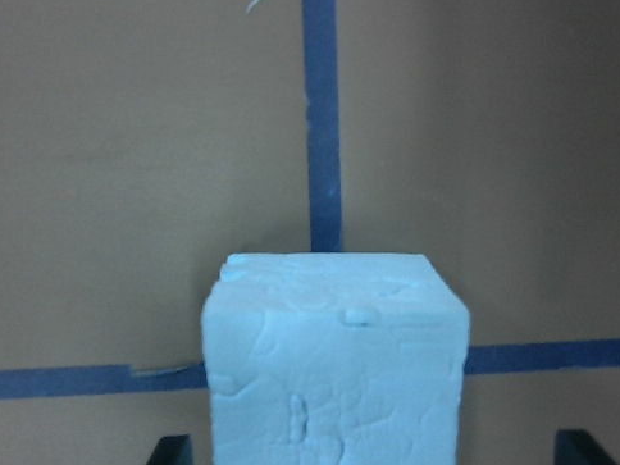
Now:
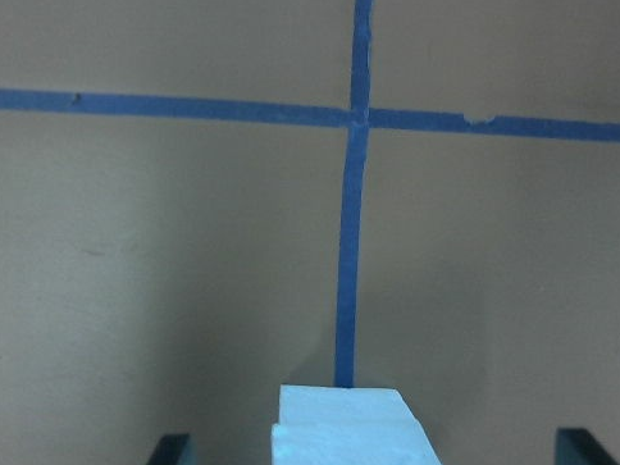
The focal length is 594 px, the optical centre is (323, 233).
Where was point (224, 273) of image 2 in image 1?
out of view
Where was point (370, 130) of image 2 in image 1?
out of view
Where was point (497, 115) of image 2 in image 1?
out of view
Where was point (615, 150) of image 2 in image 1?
out of view
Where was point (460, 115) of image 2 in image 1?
out of view
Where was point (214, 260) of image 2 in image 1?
out of view
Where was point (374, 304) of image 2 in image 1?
out of view
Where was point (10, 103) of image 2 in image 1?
[538, 357]
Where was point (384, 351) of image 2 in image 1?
out of view
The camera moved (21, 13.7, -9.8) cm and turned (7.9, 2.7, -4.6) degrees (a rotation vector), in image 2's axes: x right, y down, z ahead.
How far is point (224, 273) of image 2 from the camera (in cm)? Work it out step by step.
Same point in image 1: out of view, so can't triangulate
Estimated depth ≈ 30.3 cm
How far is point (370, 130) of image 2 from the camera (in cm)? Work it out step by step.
Same point in image 1: out of view, so can't triangulate
Estimated depth ≈ 30.3 cm
